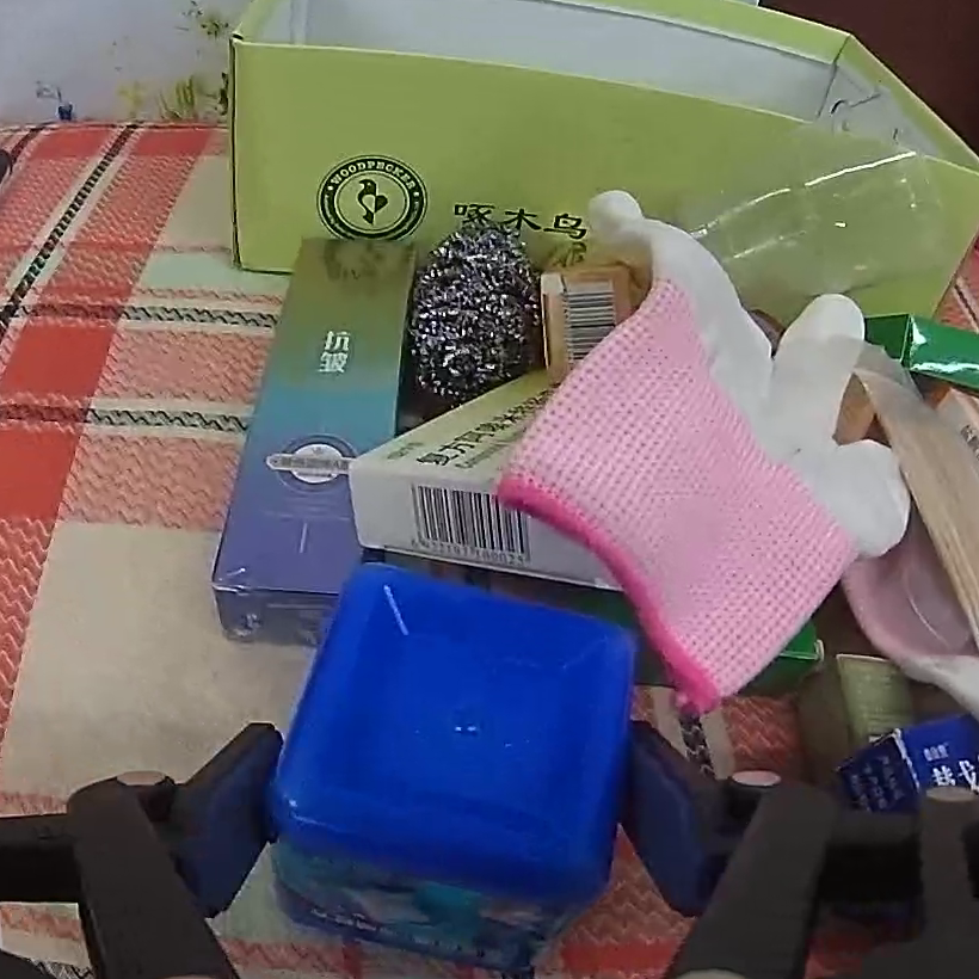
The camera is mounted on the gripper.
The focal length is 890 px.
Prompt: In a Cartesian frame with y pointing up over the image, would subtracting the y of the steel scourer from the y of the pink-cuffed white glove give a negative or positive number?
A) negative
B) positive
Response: A) negative

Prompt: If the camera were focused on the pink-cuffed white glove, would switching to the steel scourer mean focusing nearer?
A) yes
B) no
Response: B) no

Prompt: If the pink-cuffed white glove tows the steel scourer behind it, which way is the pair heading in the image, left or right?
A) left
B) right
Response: B) right

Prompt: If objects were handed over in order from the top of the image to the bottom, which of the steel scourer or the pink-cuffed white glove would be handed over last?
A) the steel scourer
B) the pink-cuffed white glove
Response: B) the pink-cuffed white glove

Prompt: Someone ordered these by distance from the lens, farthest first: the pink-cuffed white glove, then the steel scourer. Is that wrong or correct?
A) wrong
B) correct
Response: A) wrong

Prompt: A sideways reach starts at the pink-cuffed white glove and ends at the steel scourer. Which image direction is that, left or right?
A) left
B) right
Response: A) left

